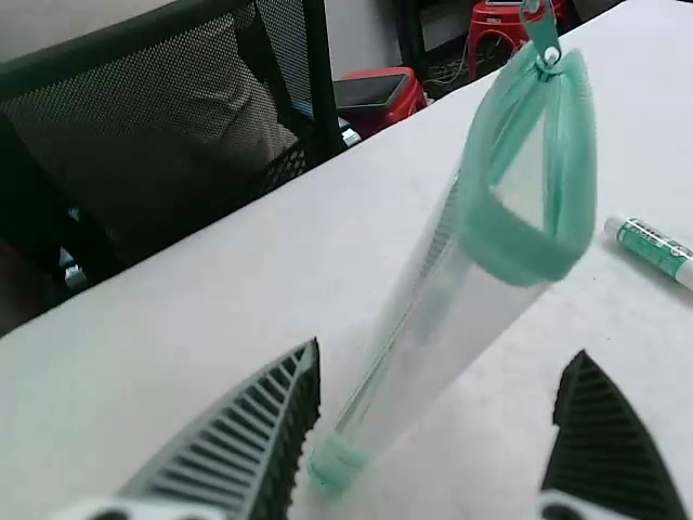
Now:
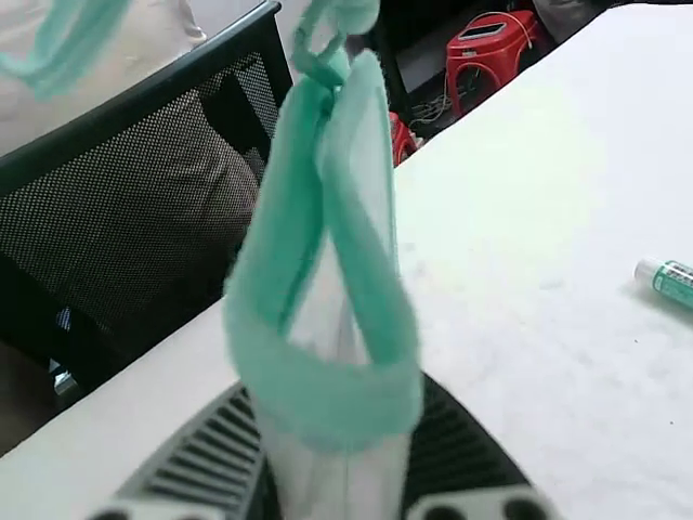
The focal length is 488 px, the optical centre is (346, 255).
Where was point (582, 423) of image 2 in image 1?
[538, 334]
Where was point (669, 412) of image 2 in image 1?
[609, 332]
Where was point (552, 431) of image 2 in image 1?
[513, 338]
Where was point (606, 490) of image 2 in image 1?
[548, 382]
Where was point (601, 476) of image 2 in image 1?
[546, 372]
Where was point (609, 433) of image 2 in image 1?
[558, 343]
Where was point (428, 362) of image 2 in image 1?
hidden
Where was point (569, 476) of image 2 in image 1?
[520, 370]
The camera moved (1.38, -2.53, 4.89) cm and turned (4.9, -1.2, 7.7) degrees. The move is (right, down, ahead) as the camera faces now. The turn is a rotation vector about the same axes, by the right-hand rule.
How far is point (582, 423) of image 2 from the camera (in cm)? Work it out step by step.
Same point in image 1: (538, 334)
Lens distortion: small
Corrected for the turn = (538, 334) rotated by (-4.9, 1.2, -7.7) degrees = (565, 350)
Parallax in y = 350 − 423 = -73 px
Pixels from centre = 350 − 255 = 95 px
Depth = (focal length × move down − pixels from centre × move ahead) ÷ parallax = (488 × (-2.53) − 95 × 4.89) ÷ (-73) = (-1234.64 − 464.55) ÷ (-73) = -1699.19 ÷ (-73) = 23.3 cm
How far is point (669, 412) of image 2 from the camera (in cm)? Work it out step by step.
Same point in image 1: (609, 332)
Lens distortion: small
Corrected for the turn = (609, 332) rotated by (-4.9, 1.2, -7.7) degrees = (637, 339)
Parallax in y = 339 − 412 = -73 px
Pixels from centre = 339 − 255 = 84 px
Depth = (focal length × move down − pixels from centre × move ahead) ÷ parallax = (488 × (-2.53) − 84 × 4.89) ÷ (-73) = (-1234.64 − 410.76) ÷ (-73) = -1645.4 ÷ (-73) = 22.5 cm
